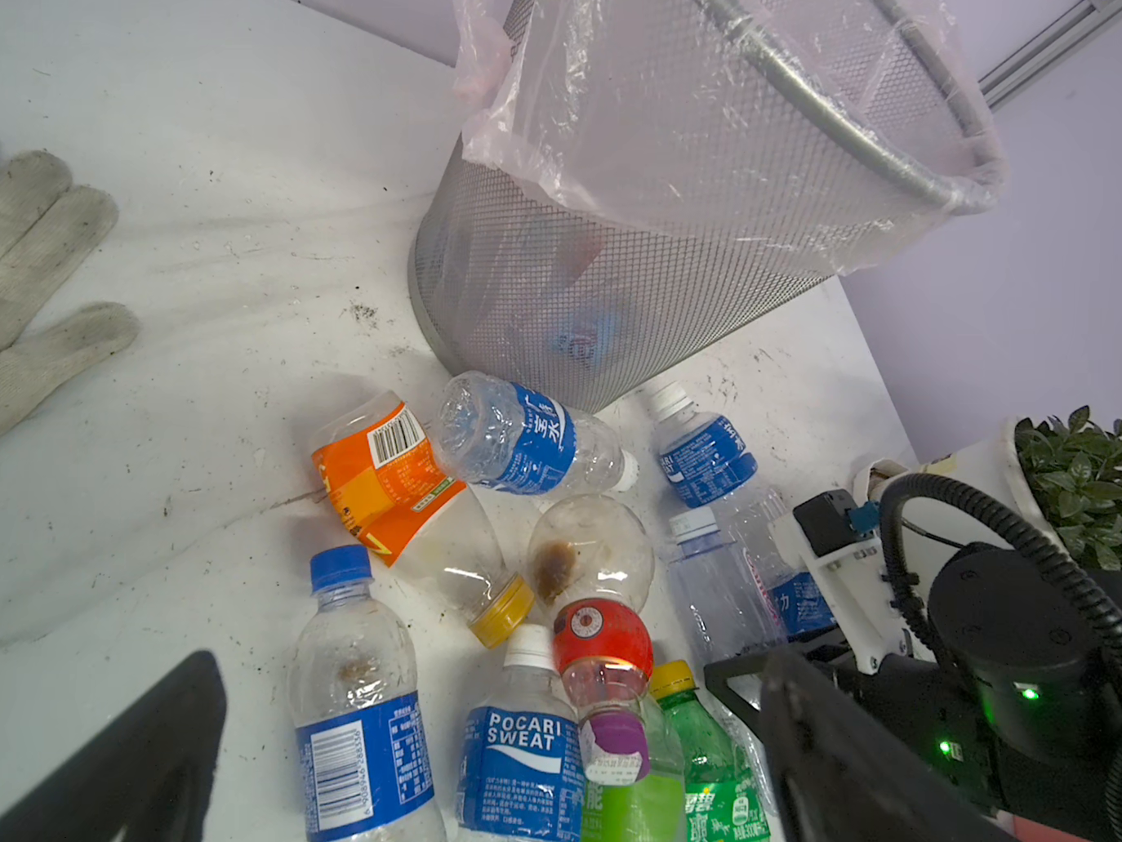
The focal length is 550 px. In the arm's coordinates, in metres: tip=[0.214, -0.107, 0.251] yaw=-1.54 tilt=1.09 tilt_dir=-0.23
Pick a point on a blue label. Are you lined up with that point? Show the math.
Blue label: at (362, 752)
Going straight down, the gripper lands at: (272, 726)
Offset right in the picture: about 0.031 m
Offset up in the picture: about -0.010 m
Picture right, in the arm's axes = (cos(yaw), sin(yaw)) = (cos(-1.54), sin(-1.54)) = (0.031, -1.000)
Picture up, in the arm's axes = (-sin(yaw), cos(yaw)) = (1.000, 0.031)
Move = offset right * picture right + offset up * picture up = 0.031 * (0.031, -1.000) + (-0.010) * (1.000, 0.031) = (-0.009, -0.031) m
Target = tip + move = (0.214, -0.107) + (-0.009, -0.031) = (0.205, -0.138) m
Length of the move = sqrt((-0.009)^2 + (-0.031)^2) = 0.032 m
Lined up (within 0.02 m)? 0.032 >= 0.02, so no
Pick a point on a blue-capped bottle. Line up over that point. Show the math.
Blue-capped bottle: at (374, 820)
Going straight down, the gripper lands at: (272, 726)
Offset right in the picture: about 0.038 m
Offset up in the picture: about -0.032 m
Picture right, in the arm's axes = (cos(yaw), sin(yaw)) = (cos(-1.54), sin(-1.54)) = (0.031, -1.000)
Picture up, in the arm's axes = (-sin(yaw), cos(yaw)) = (1.000, 0.031)
Move = offset right * picture right + offset up * picture up = 0.038 * (0.031, -1.000) + (-0.032) * (1.000, 0.031) = (-0.031, -0.039) m
Target = tip + move = (0.214, -0.107) + (-0.031, -0.039) = (0.183, -0.146) m
Length of the move = sqrt((-0.031)^2 + (-0.039)^2) = 0.050 m
Already lined up (within 0.02 m)? 0.050 >= 0.02, so no
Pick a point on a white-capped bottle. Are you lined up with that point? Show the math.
White-capped bottle: at (509, 443)
Going straight down, the gripper lands at: (272, 726)
Offset right in the picture: about 0.093 m
Offset up in the picture: about 0.131 m
Picture right, in the arm's axes = (cos(yaw), sin(yaw)) = (cos(-1.54), sin(-1.54)) = (0.031, -1.000)
Picture up, in the arm's axes = (-sin(yaw), cos(yaw)) = (1.000, 0.031)
Move = offset right * picture right + offset up * picture up = 0.093 * (0.031, -1.000) + 0.131 * (1.000, 0.031) = (0.134, -0.089) m
Target = tip + move = (0.214, -0.107) + (0.134, -0.089) = (0.348, -0.196) m
Length of the move = sqrt(0.134^2 + (-0.089)^2) = 0.161 m
Lined up (within 0.02 m)? 0.161 >= 0.02, so no
